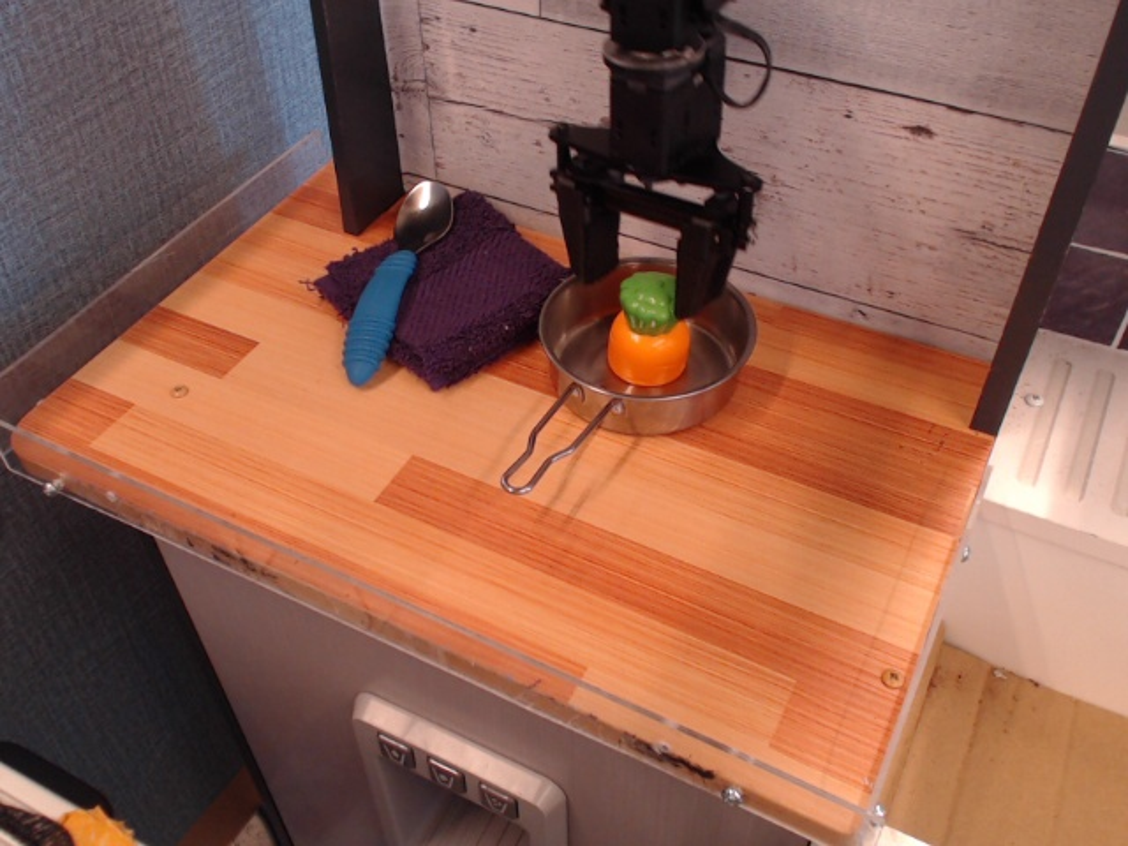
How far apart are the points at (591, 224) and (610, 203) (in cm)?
1.6
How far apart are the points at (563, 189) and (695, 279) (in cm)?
7.2
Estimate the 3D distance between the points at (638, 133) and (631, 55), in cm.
3.1
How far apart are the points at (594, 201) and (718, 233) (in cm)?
6.5
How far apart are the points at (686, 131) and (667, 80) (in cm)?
3.0
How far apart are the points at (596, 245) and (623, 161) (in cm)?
5.6
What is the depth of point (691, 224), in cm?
43.7
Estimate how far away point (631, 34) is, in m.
0.409
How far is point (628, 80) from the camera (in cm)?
42.2
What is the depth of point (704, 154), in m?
0.448
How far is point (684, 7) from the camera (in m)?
0.399
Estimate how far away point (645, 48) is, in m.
0.410
